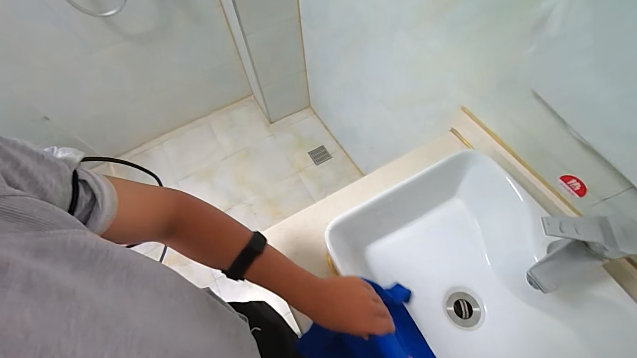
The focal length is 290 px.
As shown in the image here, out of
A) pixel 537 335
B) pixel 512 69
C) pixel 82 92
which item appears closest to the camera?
pixel 537 335

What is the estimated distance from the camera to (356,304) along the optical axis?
0.41 metres

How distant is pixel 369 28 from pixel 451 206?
83.5cm

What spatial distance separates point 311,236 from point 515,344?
1.344 feet

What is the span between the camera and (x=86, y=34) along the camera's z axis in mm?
1181

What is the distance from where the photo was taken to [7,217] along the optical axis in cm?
17.3

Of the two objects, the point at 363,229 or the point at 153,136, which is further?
the point at 153,136

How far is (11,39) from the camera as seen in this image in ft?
3.90

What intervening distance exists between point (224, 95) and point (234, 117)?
139mm

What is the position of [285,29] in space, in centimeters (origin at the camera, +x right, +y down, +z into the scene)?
(-15.6, -70.9, 136.3)

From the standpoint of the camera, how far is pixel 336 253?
53.0cm

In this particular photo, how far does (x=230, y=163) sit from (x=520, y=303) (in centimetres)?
148.2

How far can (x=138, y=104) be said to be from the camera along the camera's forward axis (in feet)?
5.15

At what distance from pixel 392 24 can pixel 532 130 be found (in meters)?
0.69

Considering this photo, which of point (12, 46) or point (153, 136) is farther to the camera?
point (153, 136)

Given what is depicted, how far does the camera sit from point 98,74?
1.37m

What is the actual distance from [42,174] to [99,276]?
0.09 m

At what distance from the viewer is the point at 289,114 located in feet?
5.77

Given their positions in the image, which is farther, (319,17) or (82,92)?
(82,92)

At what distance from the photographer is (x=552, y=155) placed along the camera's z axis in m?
0.56

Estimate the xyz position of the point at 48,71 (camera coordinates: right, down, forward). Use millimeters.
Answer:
(-1231, -492, 1310)

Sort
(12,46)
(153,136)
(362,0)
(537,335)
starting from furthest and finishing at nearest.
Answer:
(153,136), (12,46), (362,0), (537,335)

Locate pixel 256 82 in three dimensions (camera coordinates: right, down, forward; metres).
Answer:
(-0.356, -0.551, 1.633)
